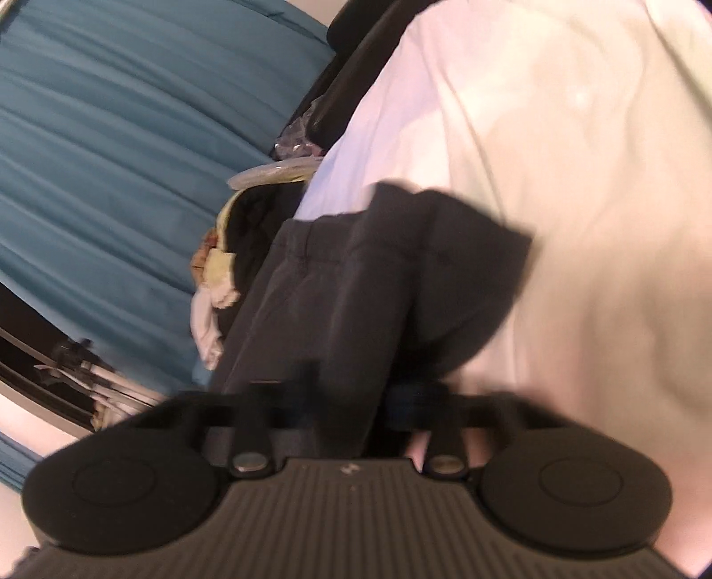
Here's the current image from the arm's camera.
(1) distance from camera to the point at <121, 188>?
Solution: 106.1 centimeters.
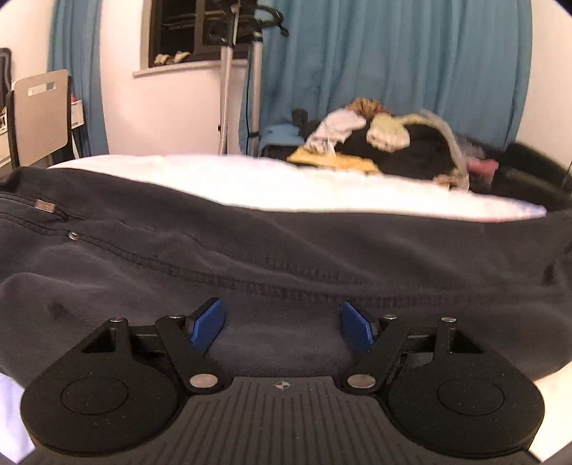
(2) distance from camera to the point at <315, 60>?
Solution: 111.7 centimeters.
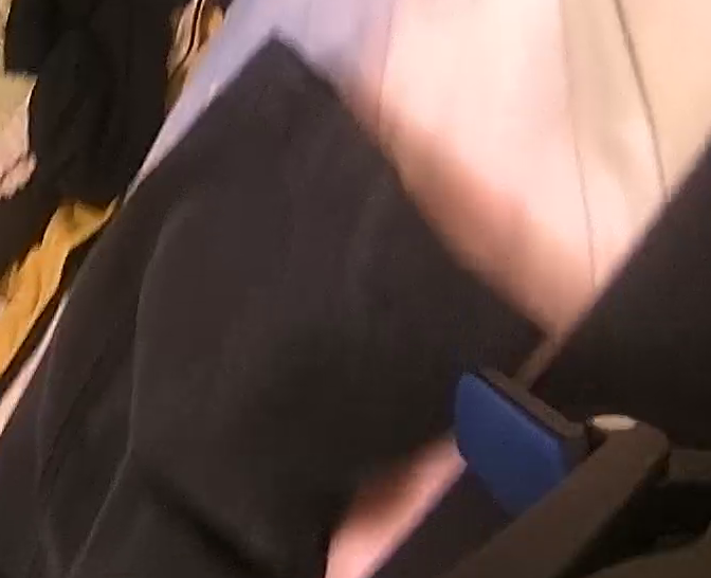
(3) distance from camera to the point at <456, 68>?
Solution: 27.7 centimeters.
